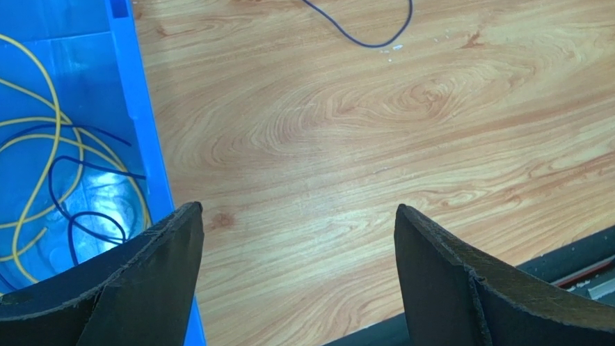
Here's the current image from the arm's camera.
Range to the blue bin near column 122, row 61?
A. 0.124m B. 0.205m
B

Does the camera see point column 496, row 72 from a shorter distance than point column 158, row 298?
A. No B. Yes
A

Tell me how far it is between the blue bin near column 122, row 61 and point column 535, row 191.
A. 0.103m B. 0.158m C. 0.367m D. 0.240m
C

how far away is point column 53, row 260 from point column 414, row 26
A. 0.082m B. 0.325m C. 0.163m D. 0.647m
B

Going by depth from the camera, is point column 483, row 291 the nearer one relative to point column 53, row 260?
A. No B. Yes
B

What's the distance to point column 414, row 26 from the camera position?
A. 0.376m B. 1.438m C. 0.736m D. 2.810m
A

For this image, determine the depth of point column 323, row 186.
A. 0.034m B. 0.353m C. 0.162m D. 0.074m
B

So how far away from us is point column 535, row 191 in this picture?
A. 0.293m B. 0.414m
B

